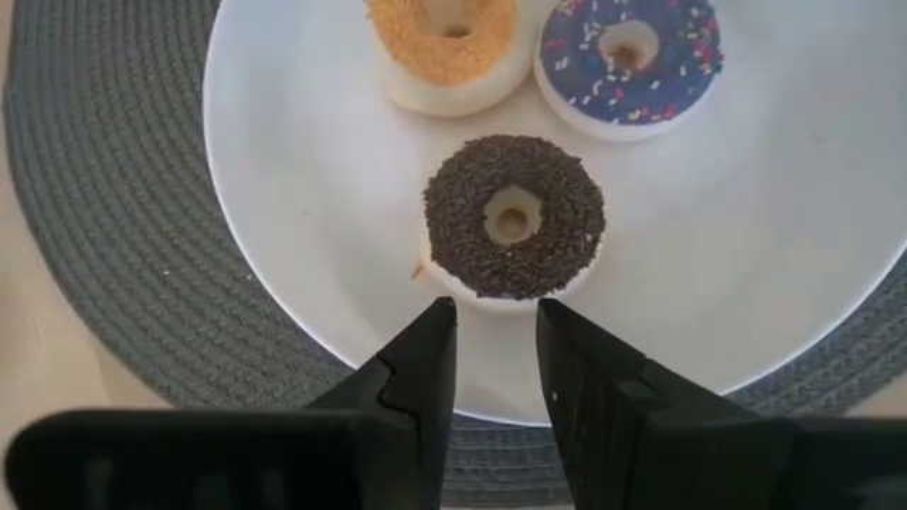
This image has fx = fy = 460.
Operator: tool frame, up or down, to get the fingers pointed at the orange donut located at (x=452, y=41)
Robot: up
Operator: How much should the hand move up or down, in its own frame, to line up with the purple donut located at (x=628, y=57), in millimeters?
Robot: 62 mm up
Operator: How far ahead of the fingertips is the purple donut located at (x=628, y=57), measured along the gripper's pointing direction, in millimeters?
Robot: 38 mm
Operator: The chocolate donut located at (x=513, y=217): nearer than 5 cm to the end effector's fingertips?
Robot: yes
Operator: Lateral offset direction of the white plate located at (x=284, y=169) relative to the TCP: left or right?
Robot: left
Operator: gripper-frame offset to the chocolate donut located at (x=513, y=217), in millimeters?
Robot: 4 mm to the right, 24 mm up and 15 mm forward
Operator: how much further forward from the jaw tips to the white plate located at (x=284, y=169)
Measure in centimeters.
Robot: 4.7 cm
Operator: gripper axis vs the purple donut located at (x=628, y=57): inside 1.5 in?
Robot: no
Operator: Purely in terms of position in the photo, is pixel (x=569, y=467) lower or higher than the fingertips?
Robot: lower
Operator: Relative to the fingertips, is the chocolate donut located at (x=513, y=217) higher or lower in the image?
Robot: higher
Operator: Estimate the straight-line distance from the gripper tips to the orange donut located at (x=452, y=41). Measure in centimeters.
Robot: 7.9 cm
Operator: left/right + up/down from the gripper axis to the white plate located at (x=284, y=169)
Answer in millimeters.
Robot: 64 mm to the left and 30 mm up
